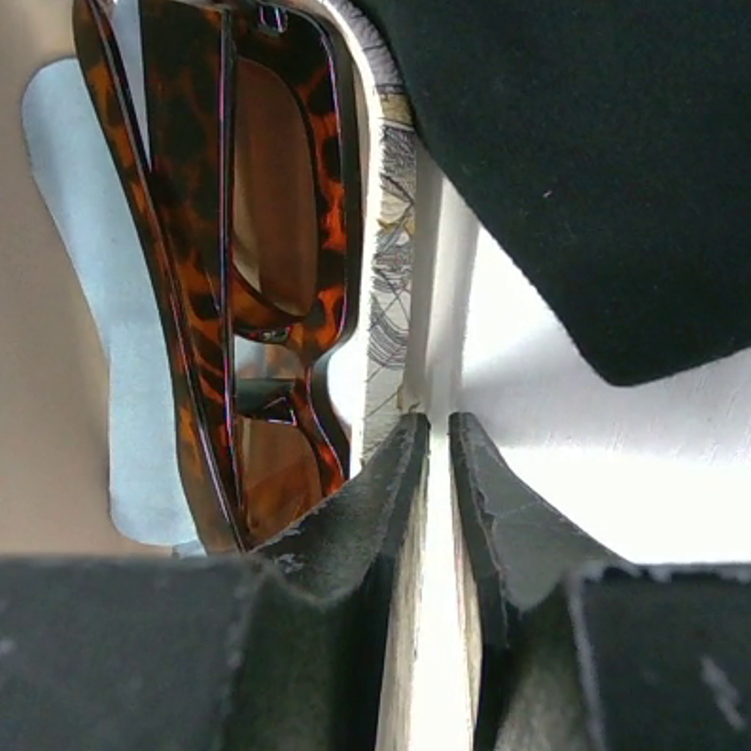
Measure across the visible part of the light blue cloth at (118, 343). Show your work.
Real span ~ 10.0 cm
Opposite edges: (55, 63), (164, 543)
Apparent span = sqrt((164 - 55)**2 + (543 - 63)**2) = 492 px
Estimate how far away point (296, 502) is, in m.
0.149
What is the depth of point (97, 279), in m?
0.143
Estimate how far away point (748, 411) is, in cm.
11.5
